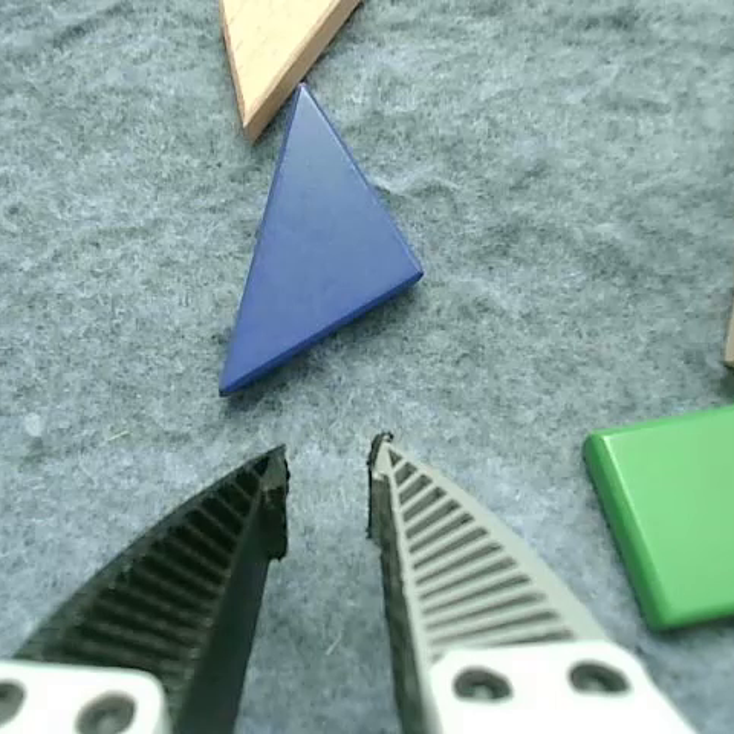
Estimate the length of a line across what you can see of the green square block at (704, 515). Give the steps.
Physical size ≈ 3.6 cm
Edges: (685, 415), (725, 617)
Apparent size = √((725 - 685)² + (617 - 415)²) = 206 px
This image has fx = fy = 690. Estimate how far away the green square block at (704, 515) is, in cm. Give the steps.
Distance = focal length · physical size / apparent size = 690 · 3.6 / 206 = 12.1 cm
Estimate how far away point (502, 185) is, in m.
0.144
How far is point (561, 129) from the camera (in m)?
0.146
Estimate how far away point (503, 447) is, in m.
0.137
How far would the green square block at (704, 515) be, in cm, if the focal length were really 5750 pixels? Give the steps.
Distance = focal length · physical size / apparent size = 5750 · 3.6 / 206 = 100.5 cm
